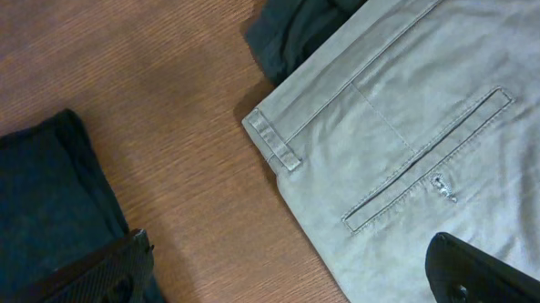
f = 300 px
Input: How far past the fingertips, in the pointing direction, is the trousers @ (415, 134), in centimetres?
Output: 11.6 cm
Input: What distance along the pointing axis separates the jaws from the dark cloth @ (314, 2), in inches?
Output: 6.9 in
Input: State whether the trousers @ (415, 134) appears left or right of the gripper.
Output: right
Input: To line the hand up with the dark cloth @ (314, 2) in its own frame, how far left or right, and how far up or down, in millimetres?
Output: right 19 mm, up 72 mm
